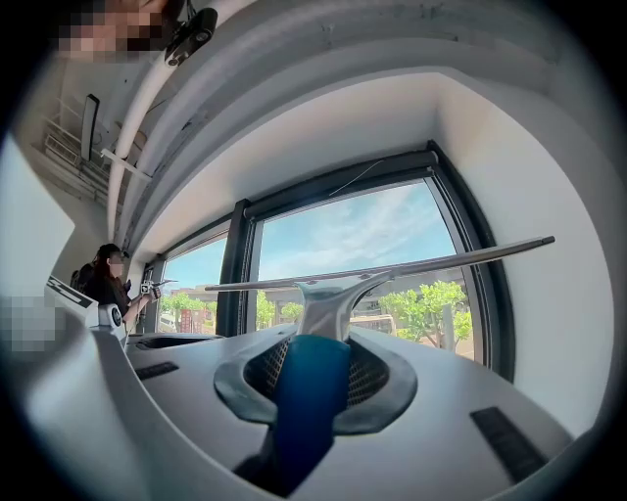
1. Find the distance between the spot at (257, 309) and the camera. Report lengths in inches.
The spot at (257, 309) sits about 22.6 inches away.
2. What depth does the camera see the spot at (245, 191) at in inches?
About 25.4 inches.
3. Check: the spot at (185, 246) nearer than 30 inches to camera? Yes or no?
no
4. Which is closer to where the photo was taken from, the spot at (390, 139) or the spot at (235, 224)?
Looks like the spot at (390, 139).
